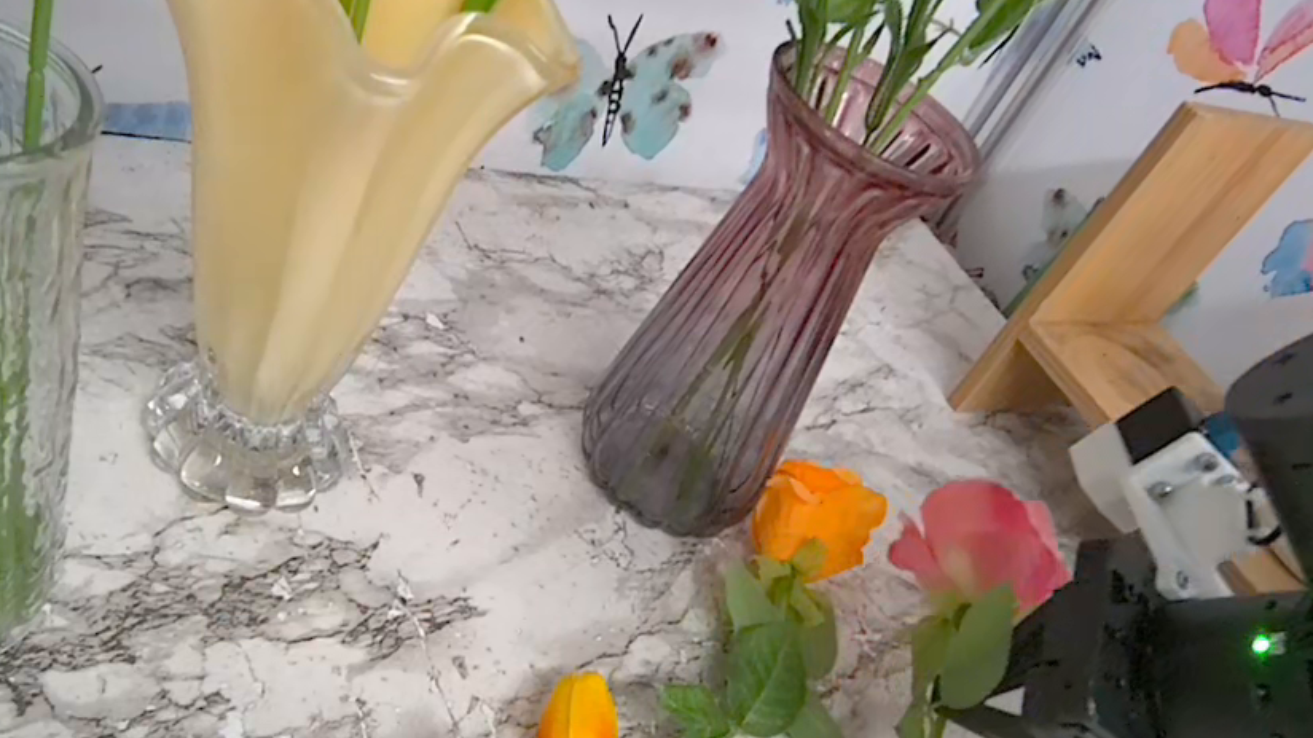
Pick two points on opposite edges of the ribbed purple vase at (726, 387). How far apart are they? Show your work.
True size ≈ 20.2 cm
Edge pixels: (653, 523), (860, 142)
Size in pixels = √((860 - 653)² + (523 - 142)²) = 434 px
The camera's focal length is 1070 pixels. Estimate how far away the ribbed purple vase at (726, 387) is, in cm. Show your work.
Distance from the camera = focal length × true size / size in pixels = 1070 × 20.2 / 434 = 49.8 cm
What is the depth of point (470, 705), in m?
0.448
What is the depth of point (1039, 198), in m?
0.915
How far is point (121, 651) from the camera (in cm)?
40.9
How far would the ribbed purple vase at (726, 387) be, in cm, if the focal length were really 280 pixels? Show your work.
Distance from the camera = focal length × true size / size in pixels = 280 × 20.2 / 434 = 13.0 cm
